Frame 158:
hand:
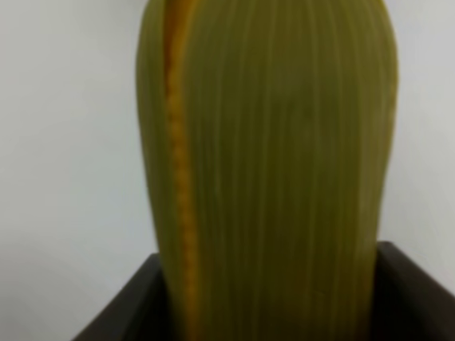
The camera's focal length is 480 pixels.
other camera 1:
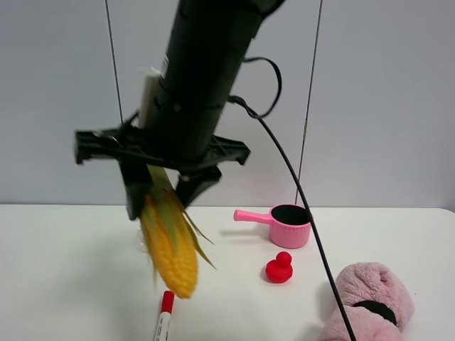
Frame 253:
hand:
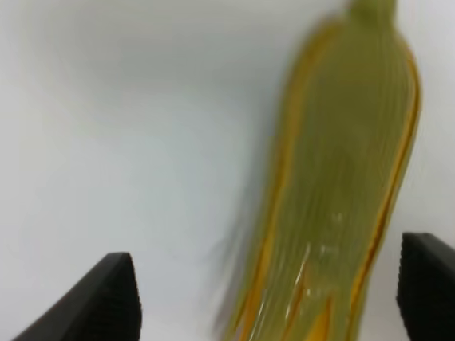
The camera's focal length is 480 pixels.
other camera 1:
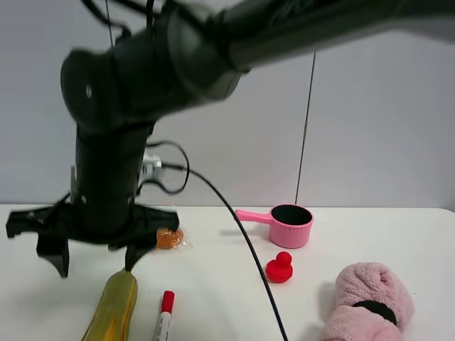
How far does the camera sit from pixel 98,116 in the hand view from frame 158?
about 0.311 meters
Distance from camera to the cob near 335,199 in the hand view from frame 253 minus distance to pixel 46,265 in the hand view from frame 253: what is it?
about -0.036 meters
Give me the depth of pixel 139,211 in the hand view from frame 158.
about 0.316 meters
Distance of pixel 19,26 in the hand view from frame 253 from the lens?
about 0.210 meters
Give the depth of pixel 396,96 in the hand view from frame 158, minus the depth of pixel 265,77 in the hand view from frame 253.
0.076 meters
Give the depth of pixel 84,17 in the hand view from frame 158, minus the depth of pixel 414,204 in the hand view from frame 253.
0.109 meters
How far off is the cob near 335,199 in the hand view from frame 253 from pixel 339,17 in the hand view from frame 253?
about 0.071 meters
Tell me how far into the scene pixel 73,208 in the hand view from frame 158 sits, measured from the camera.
about 0.325 meters
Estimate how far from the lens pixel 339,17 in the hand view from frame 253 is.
about 0.186 meters
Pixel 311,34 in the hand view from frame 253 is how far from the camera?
about 0.190 meters
